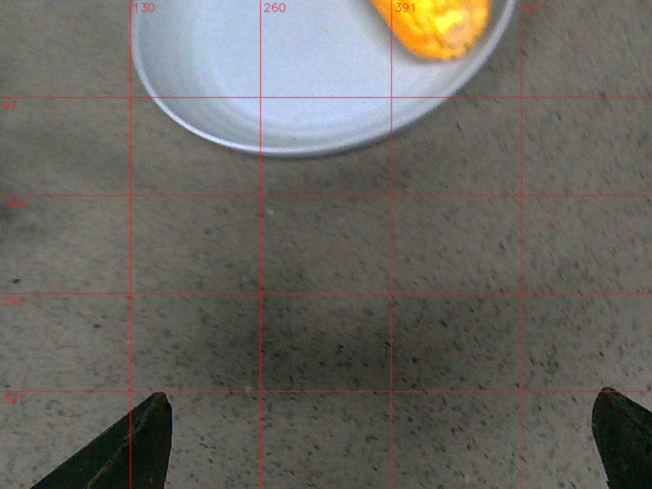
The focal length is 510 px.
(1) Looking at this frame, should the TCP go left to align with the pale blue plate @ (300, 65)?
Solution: Yes.
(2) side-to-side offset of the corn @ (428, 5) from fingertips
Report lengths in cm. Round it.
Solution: 4 cm to the right, approximately.
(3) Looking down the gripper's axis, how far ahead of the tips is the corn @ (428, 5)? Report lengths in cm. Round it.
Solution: The corn @ (428, 5) is 21 cm ahead.
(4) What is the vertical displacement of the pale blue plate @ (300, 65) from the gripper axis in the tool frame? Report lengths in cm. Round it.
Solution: Estimate: 3 cm up.
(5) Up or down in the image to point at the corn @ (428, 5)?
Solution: Up, as the camera sees it.
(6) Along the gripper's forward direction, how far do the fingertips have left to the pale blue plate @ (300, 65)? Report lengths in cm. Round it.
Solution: Estimated 25 cm.
